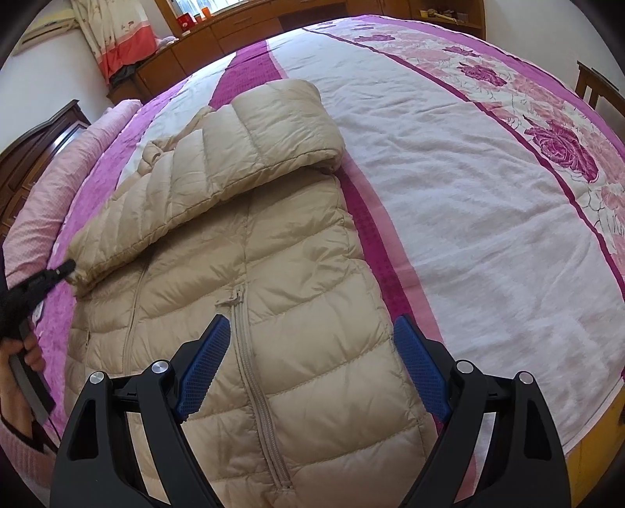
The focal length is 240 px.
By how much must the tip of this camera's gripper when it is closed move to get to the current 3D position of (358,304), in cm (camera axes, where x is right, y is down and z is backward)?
(2.5, -0.9, -0.2)

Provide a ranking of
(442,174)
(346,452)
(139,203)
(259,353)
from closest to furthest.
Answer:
(346,452) < (259,353) < (442,174) < (139,203)

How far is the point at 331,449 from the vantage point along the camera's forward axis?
9.5 cm

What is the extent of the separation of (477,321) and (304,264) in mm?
123

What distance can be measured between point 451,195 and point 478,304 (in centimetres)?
9.1

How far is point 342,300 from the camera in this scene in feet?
0.453

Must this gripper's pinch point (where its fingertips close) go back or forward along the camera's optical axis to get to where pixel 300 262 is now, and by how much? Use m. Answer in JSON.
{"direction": "forward", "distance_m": 0.034}

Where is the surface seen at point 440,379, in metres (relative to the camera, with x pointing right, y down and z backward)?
(0.044, 0.042, -0.066)

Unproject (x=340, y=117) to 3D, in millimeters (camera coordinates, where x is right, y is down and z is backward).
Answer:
(37, -172, -264)

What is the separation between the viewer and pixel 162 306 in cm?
17.8

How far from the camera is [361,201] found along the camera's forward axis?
7.53 inches

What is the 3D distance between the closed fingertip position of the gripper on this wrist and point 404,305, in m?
0.062

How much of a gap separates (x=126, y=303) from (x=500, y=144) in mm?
429

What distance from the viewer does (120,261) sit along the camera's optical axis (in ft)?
0.724

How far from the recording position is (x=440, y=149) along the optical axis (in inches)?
7.68

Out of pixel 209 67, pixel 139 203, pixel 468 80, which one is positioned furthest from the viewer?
pixel 209 67

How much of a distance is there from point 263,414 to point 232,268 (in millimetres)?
108

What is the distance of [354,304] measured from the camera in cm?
13.3

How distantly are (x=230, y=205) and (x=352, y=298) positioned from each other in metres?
0.141

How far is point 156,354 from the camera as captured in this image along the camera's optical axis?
0.505ft

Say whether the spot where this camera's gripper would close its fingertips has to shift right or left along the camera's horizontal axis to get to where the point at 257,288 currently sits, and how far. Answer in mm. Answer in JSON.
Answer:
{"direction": "left", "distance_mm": 38}

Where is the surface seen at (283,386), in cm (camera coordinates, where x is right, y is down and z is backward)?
(-1.5, 7.4, -12.2)

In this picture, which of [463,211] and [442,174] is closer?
[463,211]

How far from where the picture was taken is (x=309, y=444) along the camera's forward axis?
10.1 centimetres

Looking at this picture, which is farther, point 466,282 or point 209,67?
point 209,67

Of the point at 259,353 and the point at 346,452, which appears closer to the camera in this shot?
the point at 346,452

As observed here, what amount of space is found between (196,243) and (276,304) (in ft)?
0.340
